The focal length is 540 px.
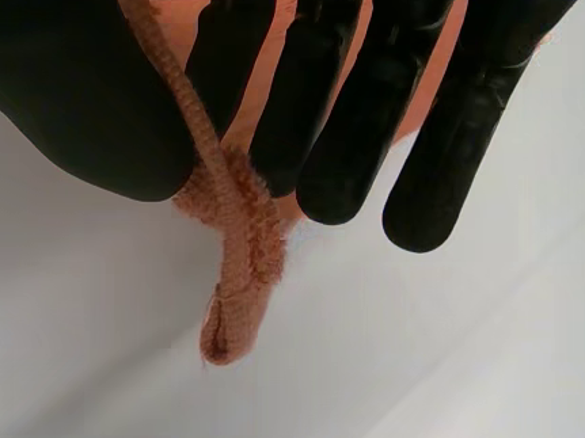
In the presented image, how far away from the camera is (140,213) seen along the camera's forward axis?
0.691ft

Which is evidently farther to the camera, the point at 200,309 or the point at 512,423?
the point at 512,423

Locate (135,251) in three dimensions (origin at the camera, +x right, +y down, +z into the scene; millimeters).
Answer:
(-62, 13, 208)

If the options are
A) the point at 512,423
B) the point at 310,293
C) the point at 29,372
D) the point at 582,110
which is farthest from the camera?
the point at 582,110

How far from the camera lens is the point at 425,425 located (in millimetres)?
289

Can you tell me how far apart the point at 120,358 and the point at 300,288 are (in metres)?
0.087

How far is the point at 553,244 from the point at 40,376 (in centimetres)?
32.3

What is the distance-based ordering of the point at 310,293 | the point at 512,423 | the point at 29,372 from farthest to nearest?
the point at 512,423, the point at 310,293, the point at 29,372

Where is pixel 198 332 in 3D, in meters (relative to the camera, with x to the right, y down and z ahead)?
(-0.039, 0.048, 0.221)

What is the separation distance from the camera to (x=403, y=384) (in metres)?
0.281

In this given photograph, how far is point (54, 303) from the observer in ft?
0.622

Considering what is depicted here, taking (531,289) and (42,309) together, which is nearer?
(42,309)

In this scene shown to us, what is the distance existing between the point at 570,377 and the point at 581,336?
3.0cm

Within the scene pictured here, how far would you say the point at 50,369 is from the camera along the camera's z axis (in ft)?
0.613

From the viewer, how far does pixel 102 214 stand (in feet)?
0.663

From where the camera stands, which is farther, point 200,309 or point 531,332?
point 531,332

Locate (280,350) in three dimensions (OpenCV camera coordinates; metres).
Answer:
(-0.006, 0.059, 0.240)

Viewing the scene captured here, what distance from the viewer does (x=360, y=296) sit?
268 millimetres

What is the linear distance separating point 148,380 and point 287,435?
72 millimetres

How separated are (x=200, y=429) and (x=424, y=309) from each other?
0.138 meters

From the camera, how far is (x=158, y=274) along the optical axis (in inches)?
8.37

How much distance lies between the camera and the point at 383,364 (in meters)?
0.274

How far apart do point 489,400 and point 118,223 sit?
9.50 inches
